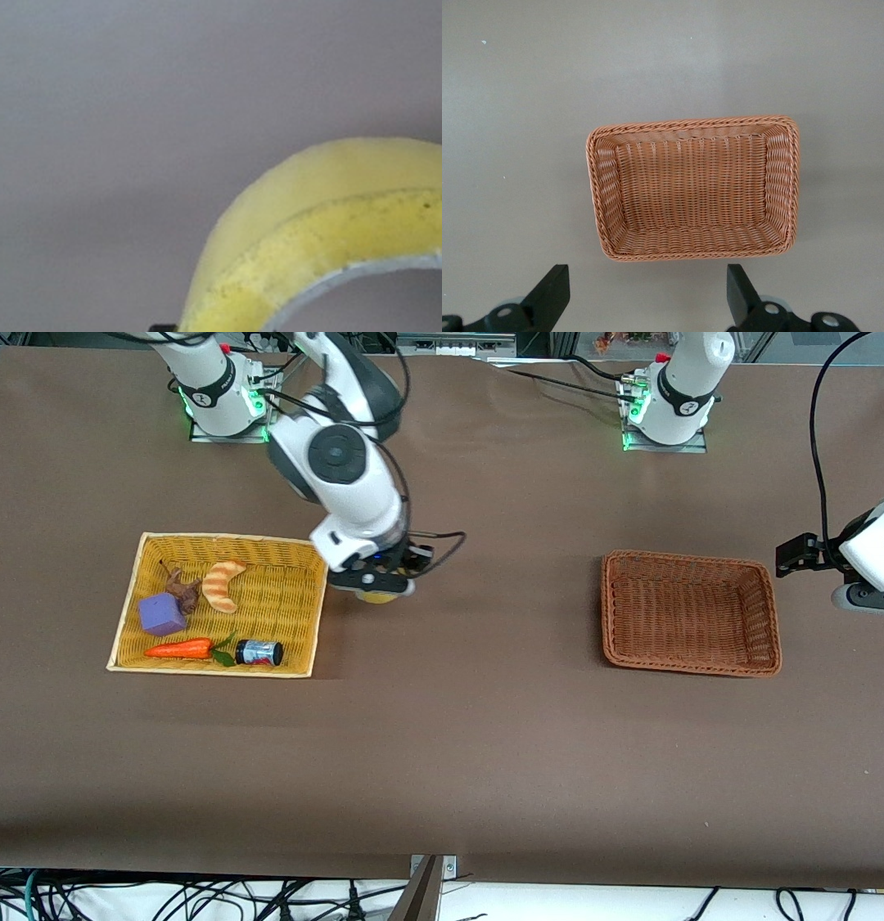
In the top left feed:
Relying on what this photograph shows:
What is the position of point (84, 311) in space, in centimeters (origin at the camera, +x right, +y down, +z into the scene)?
(-8.4, 9.0, 37.7)

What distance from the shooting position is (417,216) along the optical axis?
0.11 m

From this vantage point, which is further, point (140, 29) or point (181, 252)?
point (181, 252)

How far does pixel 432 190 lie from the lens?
0.11m

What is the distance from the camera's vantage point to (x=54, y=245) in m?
0.37

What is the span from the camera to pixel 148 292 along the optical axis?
0.36m

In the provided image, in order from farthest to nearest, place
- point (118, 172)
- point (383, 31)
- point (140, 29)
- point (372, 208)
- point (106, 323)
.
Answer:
point (106, 323) > point (118, 172) > point (140, 29) > point (383, 31) > point (372, 208)

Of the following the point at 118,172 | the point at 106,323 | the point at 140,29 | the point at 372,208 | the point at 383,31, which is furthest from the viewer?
the point at 106,323

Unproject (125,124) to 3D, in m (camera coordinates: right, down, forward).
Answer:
(-0.054, -0.024, 0.346)

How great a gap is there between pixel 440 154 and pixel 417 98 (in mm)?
183

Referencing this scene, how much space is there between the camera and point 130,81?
1.112ft

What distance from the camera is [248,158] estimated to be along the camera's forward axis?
1.100 ft

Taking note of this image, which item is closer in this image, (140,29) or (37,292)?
(140,29)

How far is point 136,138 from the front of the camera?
34.6 cm

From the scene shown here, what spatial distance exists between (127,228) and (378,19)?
0.19 metres

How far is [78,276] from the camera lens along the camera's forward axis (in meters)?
0.37

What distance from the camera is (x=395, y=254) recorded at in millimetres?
114

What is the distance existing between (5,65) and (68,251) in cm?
11.8

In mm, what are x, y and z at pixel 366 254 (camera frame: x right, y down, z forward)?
(28, 17, 115)

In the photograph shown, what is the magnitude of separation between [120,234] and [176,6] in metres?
0.14

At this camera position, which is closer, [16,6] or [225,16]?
[225,16]

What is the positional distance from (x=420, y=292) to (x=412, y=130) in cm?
9.4

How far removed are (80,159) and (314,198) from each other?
0.26 metres
